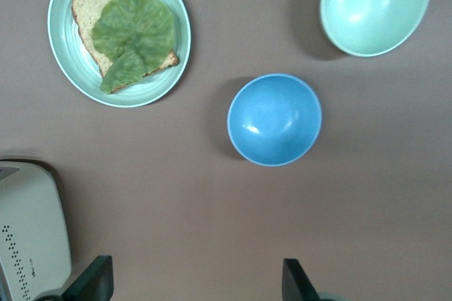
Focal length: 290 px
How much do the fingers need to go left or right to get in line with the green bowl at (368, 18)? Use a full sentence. The sideways correction needed to align the end effector with the green bowl at (368, 18) is 9.0 inches right.
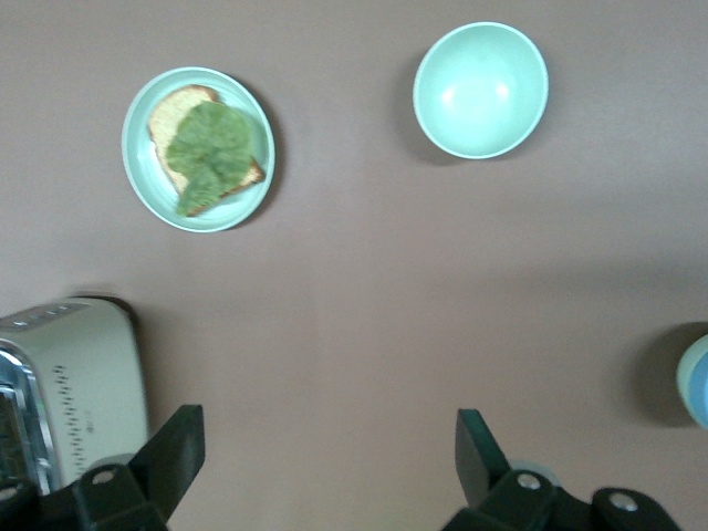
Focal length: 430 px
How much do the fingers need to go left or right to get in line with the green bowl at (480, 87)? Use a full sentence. The sideways correction needed to align the end effector with the green bowl at (480, 87) is 5.9 inches right.
